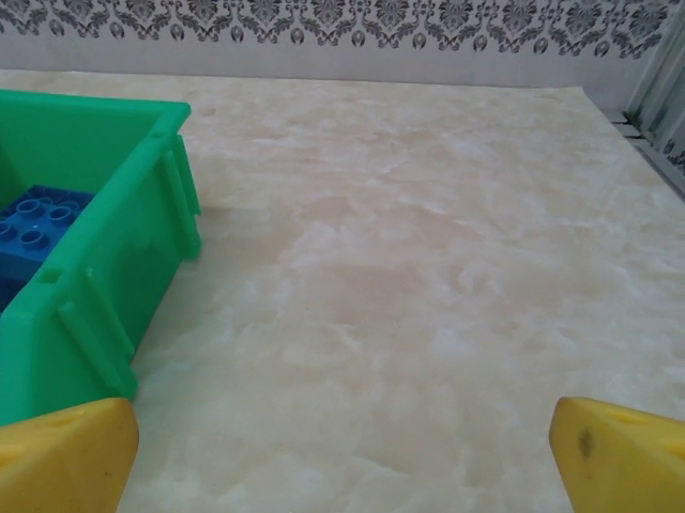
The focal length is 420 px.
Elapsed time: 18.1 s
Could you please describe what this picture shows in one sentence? A green plastic bin with blue toy bricks inside sits at the left of a cream marble-patterned surface, with two yellow gripper fingers at the bottom edges and a patterned wall behind.
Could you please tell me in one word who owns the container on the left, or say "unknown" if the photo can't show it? Unknown
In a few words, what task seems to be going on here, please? Possibly sorting or moving toy bricks
The point at column 471, row 56 and the green bin @ column 86, row 267: which of them is farther from the lens? Answer in a sentence. Checking the point at column 471, row 56 against the green bin @ column 86, row 267, the farther from the camera turns out to be the point at column 471, row 56.
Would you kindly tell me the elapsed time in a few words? 18.1 seconds
